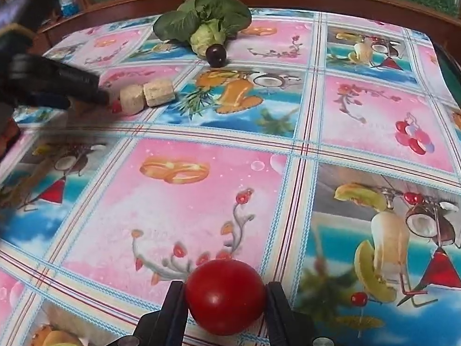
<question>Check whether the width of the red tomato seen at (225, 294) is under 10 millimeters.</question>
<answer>No</answer>
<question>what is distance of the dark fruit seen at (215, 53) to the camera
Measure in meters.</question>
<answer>About 0.289 meters from the camera.</answer>
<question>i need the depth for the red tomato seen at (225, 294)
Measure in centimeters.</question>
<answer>About 9.8 centimeters from the camera.</answer>
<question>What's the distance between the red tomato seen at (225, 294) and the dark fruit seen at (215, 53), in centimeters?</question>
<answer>Around 28.4 centimeters.</answer>
